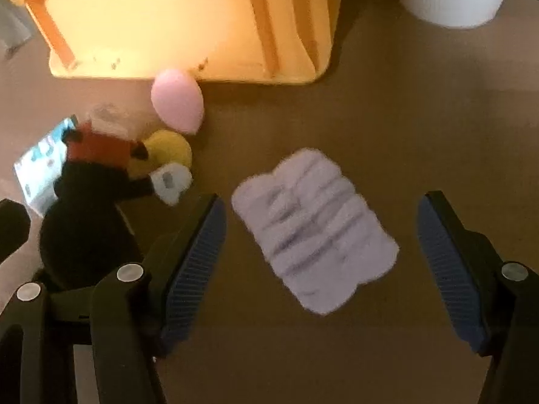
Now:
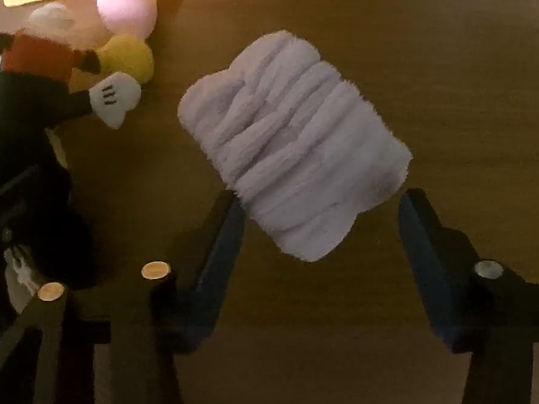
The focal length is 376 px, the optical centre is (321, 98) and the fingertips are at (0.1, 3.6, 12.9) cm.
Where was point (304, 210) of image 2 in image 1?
[321, 281]
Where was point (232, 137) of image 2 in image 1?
[273, 225]
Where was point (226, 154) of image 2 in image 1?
[267, 236]
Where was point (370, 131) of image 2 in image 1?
[372, 231]
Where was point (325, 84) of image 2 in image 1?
[344, 194]
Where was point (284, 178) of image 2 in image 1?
[310, 258]
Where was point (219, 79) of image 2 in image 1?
[265, 180]
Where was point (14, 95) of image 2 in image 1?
[85, 180]
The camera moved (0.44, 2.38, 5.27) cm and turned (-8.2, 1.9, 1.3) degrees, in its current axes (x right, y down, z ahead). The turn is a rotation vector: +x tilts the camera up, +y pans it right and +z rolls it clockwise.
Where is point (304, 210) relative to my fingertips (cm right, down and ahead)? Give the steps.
Same point in image 1: (321, 281)
Lens distortion: too large to triangulate
Depth by eye: about 11.1 cm
Right of the camera = (x - centre x) * depth / focal length = (304 - 321) * 11.1 / 376 = -0.5 cm
Down from the camera = (y - centre y) * depth / focal length = (210 - 98) * 11.1 / 376 = 3.3 cm
From the fingertips = (right, down, depth) - fingertips = (-0.5, 3.3, 11.1) - (0.1, 3.6, 12.9) = (-0.6, -0.3, -1.8) cm
Between the fingers? yes
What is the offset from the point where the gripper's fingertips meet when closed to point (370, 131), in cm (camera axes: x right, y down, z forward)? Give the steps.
Same point in image 1: (372, 231)
Lens distortion: too large to triangulate
Depth by eye: about 11.5 cm
Right of the camera = (x - centre x) * depth / focal length = (370 - 321) * 11.5 / 376 = 1.5 cm
Down from the camera = (y - centre y) * depth / focal length = (131 - 98) * 11.5 / 376 = 1.0 cm
From the fingertips = (right, down, depth) - fingertips = (1.5, 1.0, 11.5) - (0.1, 3.6, 12.9) = (1.4, -2.6, -1.4) cm
Between the fingers? no
